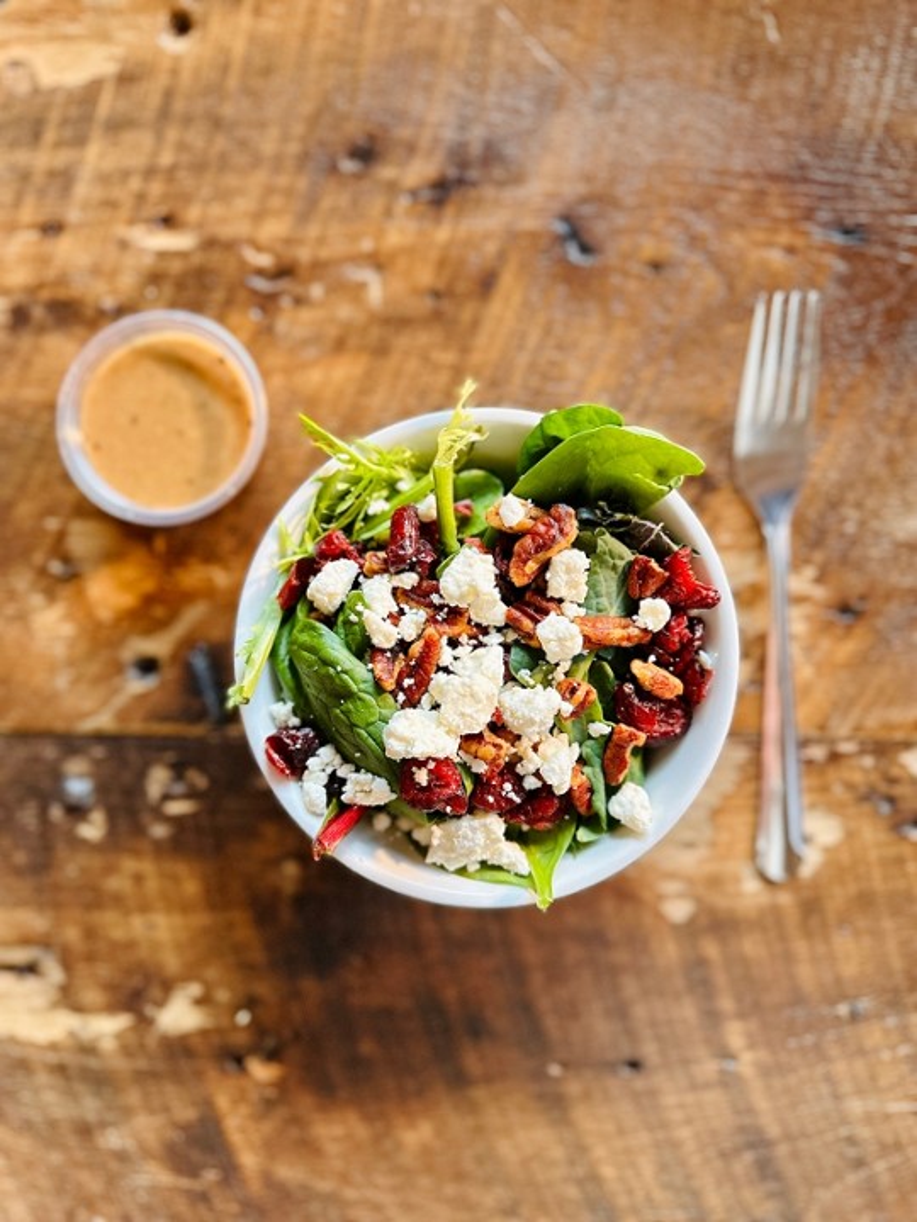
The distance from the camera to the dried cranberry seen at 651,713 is 510 mm.
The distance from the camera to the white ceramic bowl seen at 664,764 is 527 mm.
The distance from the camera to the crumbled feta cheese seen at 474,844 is 506 mm.
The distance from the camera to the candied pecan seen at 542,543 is 498 mm.
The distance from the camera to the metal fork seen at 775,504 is 614 mm.
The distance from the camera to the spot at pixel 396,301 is 620 mm.
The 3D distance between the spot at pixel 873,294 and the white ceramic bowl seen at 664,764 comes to 197 mm.
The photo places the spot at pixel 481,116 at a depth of 621 mm.
